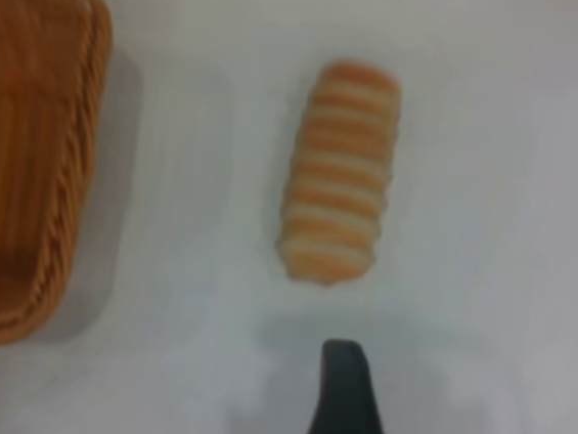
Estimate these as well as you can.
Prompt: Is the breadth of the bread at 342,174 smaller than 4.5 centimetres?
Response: no

